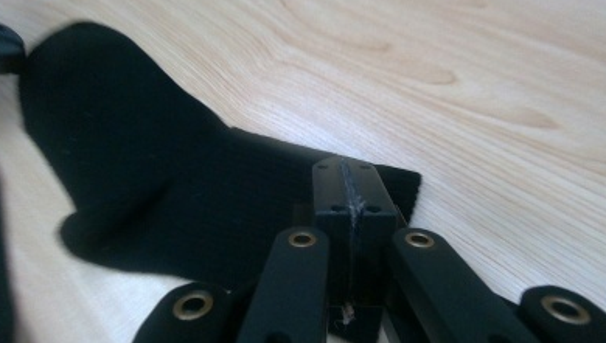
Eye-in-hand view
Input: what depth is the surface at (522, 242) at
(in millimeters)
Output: Around 131 mm
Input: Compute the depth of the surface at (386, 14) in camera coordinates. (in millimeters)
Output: Around 210 mm
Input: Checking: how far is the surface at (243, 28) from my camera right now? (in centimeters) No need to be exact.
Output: Around 22 cm
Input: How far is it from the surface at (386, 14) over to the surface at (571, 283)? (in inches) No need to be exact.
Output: Around 7 in
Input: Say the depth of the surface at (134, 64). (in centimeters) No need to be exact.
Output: Around 21 cm
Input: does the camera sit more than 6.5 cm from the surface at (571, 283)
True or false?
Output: True
